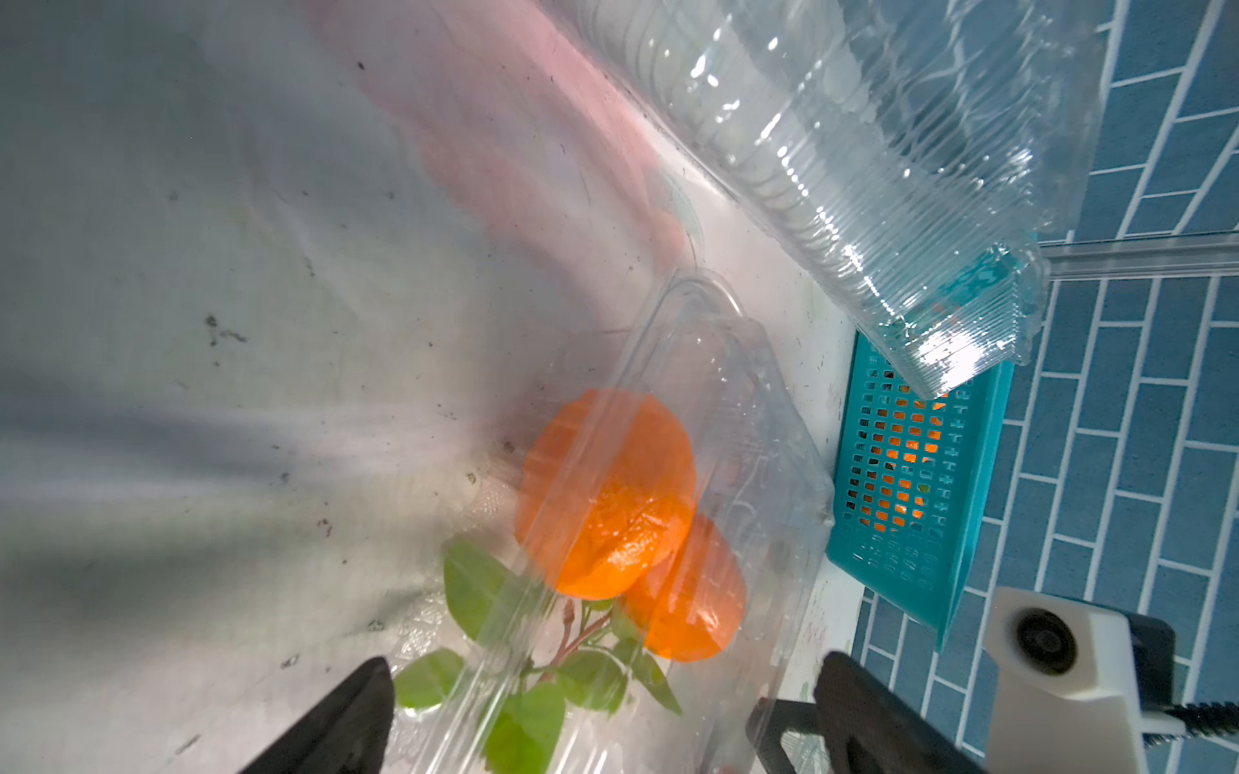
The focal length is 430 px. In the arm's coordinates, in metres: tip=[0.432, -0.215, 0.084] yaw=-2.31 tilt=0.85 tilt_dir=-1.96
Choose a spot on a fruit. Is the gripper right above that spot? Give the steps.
Fruit: pixel (613, 522)
Where the gripper would land: (454, 545)
Gap right in the picture ≈ 0.027 m
Gap up in the picture ≈ 0.012 m
Picture right, in the arm's axes = (cos(yaw), sin(yaw)) = (cos(-2.31), sin(-2.31)) = (-0.674, -0.739)
Picture up, in the arm's axes = (-sin(yaw), cos(yaw)) = (0.739, -0.674)
Move = gap right · picture right + gap up · picture up = 0.027 · (-0.674, -0.739) + 0.012 · (0.739, -0.674) = (-0.009, -0.028) m
Goal = tip + move = (0.432, -0.215) + (-0.009, -0.028) = (0.423, -0.243) m
Length of the move = √((-0.009)² + (-0.028)²) = 0.029 m
Lined up (within 0.02 m)? 0.029 ≥ 0.02, so no
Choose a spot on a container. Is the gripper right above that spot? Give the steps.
Container: pixel (918, 449)
Where the gripper would land: (454, 545)
Gap right in the picture ≈ 0.376 m
Gap up in the picture ≈ -0.037 m (measured parallel to the ground, though from here the point appears above the landing spot)
Picture right, in the arm's axes = (cos(yaw), sin(yaw)) = (cos(-2.31), sin(-2.31)) = (-0.674, -0.739)
Picture up, in the arm's axes = (-sin(yaw), cos(yaw)) = (0.739, -0.674)
Move = gap right · picture right + gap up · picture up = 0.376 · (-0.674, -0.739) + (-0.037) · (0.739, -0.674) = (-0.281, -0.253) m
Goal = tip + move = (0.432, -0.215) + (-0.281, -0.253) = (0.151, -0.468) m
Length of the move = √((-0.281)² + (-0.253)²) = 0.378 m
Lined up (within 0.02 m)? 0.378 ≥ 0.02, so no
